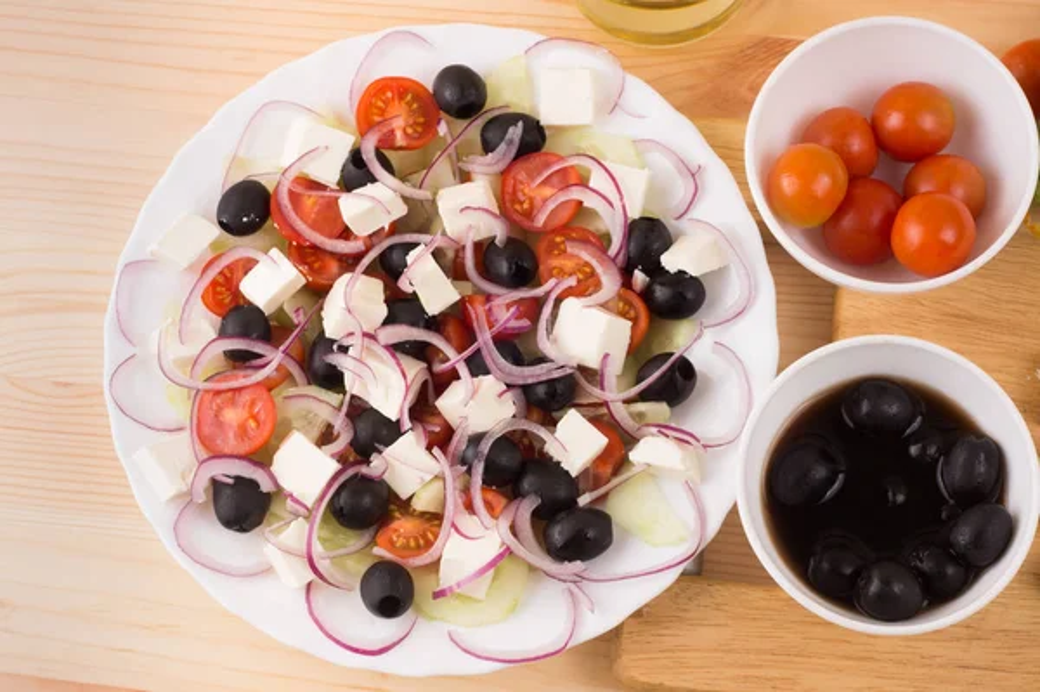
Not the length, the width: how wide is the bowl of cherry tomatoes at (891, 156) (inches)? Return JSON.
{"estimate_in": 4.5}

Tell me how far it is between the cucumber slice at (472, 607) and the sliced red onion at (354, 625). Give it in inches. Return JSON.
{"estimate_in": 1.8}

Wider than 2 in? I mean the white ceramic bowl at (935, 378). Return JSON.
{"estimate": true}

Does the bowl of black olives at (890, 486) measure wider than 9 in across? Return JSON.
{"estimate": false}

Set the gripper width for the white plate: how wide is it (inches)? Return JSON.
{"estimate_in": 10.2}

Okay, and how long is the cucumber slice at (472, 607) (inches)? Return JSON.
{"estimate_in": 1.7}

